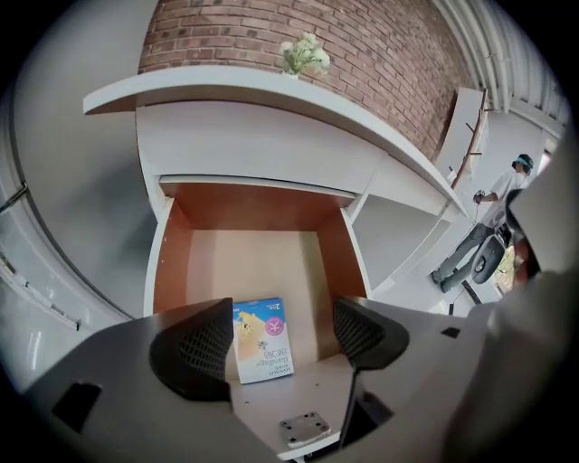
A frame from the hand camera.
how far away is the open drawer at <169, 263> from the camera in this shot 144 mm
Between pixel <223, 165> and pixel <276, 138>, how far is it? 63 mm
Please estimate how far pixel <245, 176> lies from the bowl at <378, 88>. not in this picture
Point to a bandage box. <262, 344>
Is distance camera to pixel <298, 248> smaller than 600 mm? Yes or no? yes
